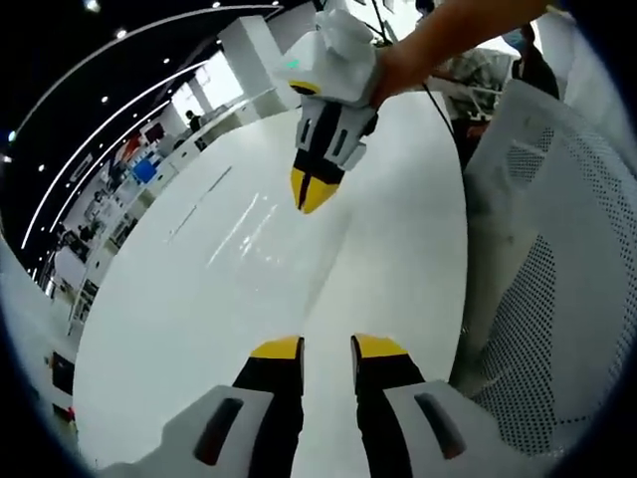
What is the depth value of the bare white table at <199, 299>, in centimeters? 26.3 centimeters
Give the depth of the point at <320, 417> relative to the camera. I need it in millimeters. 131 millimeters
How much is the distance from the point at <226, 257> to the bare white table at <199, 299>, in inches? 3.1 inches
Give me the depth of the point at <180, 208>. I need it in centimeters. 52.8 centimeters
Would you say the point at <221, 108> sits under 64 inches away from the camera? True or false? False
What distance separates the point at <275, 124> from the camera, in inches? 28.2 inches
